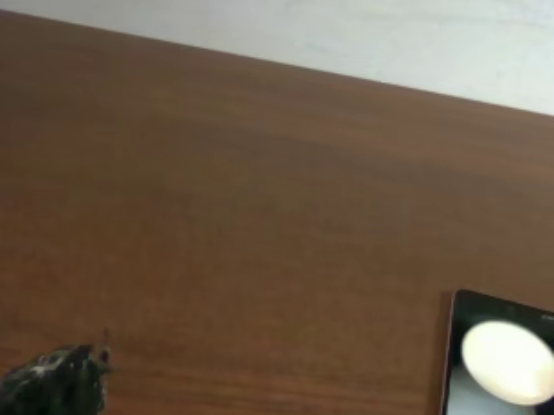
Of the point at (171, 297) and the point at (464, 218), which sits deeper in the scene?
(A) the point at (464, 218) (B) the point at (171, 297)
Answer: A
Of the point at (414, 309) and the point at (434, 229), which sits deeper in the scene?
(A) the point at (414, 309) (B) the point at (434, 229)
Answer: B
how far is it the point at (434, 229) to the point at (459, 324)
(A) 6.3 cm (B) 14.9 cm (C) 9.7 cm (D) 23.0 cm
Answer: C
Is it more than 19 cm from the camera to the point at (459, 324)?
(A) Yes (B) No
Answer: A
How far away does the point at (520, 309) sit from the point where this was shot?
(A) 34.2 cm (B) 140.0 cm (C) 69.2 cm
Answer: A
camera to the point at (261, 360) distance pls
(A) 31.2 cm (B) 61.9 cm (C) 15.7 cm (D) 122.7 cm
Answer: A
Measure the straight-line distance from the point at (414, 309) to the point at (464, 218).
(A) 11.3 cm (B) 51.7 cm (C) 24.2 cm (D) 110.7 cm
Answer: A
